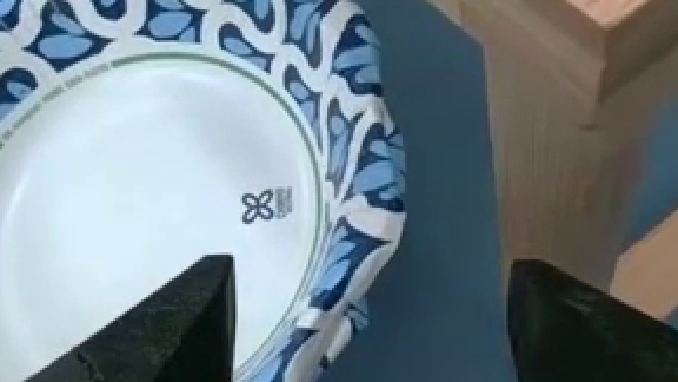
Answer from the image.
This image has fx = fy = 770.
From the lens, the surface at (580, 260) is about 0.124 m away.
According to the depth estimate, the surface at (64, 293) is 0.252 m from the camera.
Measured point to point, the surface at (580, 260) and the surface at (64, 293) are 0.184 m apart.
